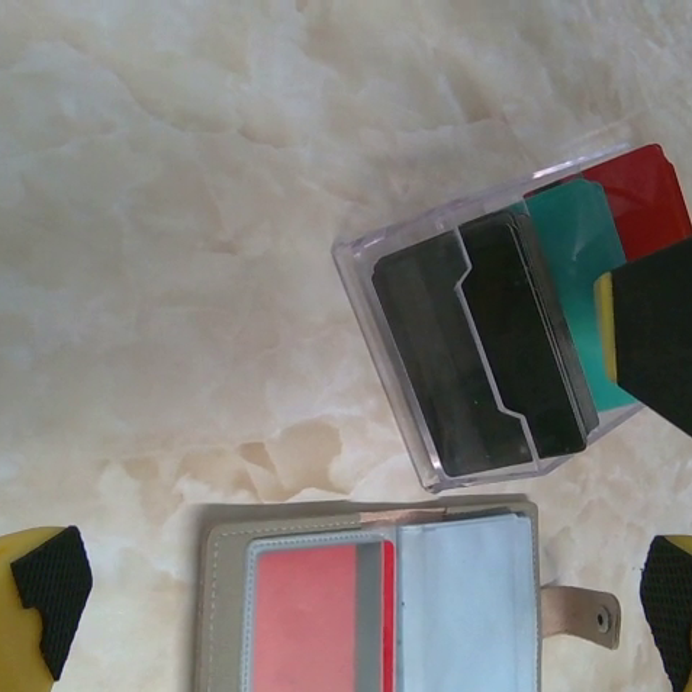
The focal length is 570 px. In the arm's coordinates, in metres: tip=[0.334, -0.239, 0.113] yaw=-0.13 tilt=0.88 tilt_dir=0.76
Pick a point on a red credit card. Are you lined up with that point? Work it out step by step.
Red credit card: at (322, 627)
Spot straight below the gripper: (162, 514)
Error right in the picture ≈ 0.052 m
Error up in the picture ≈ -0.038 m
Picture right, in the arm's axes = (cos(yaw), sin(yaw)) = (cos(-0.13), sin(-0.13)) = (0.992, -0.130)
Picture up, in the arm's axes = (-sin(yaw), cos(yaw)) = (0.130, 0.992)
Move = error right × picture right + error up × picture up = 0.052 × (0.992, -0.130) + (-0.038) × (0.130, 0.992) = (0.047, -0.044) m
Goal = tip + move = (0.334, -0.239) + (0.047, -0.044) = (0.381, -0.283) m
Distance to move = √(0.047² + (-0.044)²) = 0.064 m
Lined up (within 0.02 m)? 0.064 ≥ 0.02, so no
